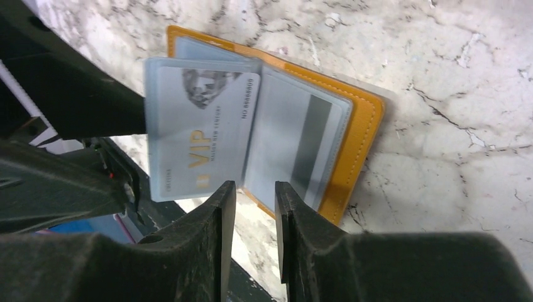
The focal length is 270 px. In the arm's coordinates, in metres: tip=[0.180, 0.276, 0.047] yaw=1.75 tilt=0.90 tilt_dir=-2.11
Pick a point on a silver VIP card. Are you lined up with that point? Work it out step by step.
Silver VIP card: pixel (201, 135)
Going straight down, the gripper lands at: (285, 172)
Gap right in the picture ≈ -0.038 m
Gap up in the picture ≈ 0.023 m
Picture right, in the arm's axes = (cos(yaw), sin(yaw)) = (cos(1.75), sin(1.75)) = (-0.178, 0.984)
Picture up, in the arm's axes = (-sin(yaw), cos(yaw)) = (-0.984, -0.178)
Move = gap right · picture right + gap up · picture up = -0.038 · (-0.178, 0.984) + 0.023 · (-0.984, -0.178) = (-0.016, -0.041) m
New position = tip + move = (0.180, 0.276) + (-0.016, -0.041) = (0.164, 0.235) m
Distance to move = √((-0.016)² + (-0.041)²) = 0.044 m
Lined up (within 0.02 m)? 0.044 ≥ 0.02, so no
